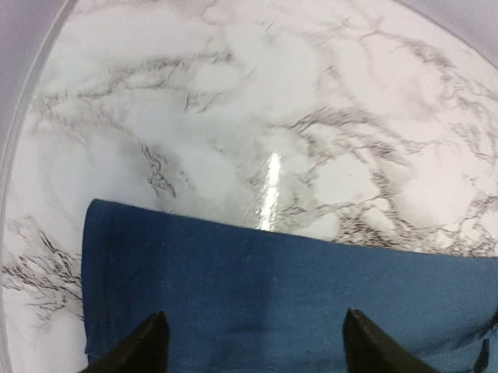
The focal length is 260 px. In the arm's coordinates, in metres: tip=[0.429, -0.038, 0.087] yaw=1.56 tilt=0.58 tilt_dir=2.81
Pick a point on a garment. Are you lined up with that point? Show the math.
Garment: pixel (257, 295)
Going straight down, the gripper lands at: (234, 285)
Offset right in the picture ≈ 0.015 m
Offset up in the picture ≈ -0.009 m
Picture right, in the arm's axes = (cos(yaw), sin(yaw)) = (cos(1.56), sin(1.56)) = (0.011, 1.000)
Picture up, in the arm's axes = (-sin(yaw), cos(yaw)) = (-1.000, 0.011)
Move = offset right · picture right + offset up · picture up = 0.015 · (0.011, 1.000) + (-0.009) · (-1.000, 0.011) = (0.009, 0.015) m
Goal = tip + move = (0.429, -0.038) + (0.009, 0.015) = (0.438, -0.023) m
Distance to move = √(0.009² + 0.015²) = 0.017 m
Lined up (within 0.02 m)? 0.017 < 0.02, so yes
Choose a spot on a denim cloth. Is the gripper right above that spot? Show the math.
Denim cloth: pixel (272, 295)
Going straight down, the gripper lands at: (234, 285)
Offset right in the picture ≈ 0.025 m
Offset up in the picture ≈ -0.010 m
Picture right, in the arm's axes = (cos(yaw), sin(yaw)) = (cos(1.56), sin(1.56)) = (0.011, 1.000)
Picture up, in the arm's axes = (-sin(yaw), cos(yaw)) = (-1.000, 0.011)
Move = offset right · picture right + offset up · picture up = 0.025 · (0.011, 1.000) + (-0.010) · (-1.000, 0.011) = (0.010, 0.025) m
Goal = tip + move = (0.429, -0.038) + (0.010, 0.025) = (0.439, -0.013) m
Distance to move = √(0.010² + 0.025²) = 0.027 m
Lined up (within 0.02 m)? 0.027 ≥ 0.02, so no
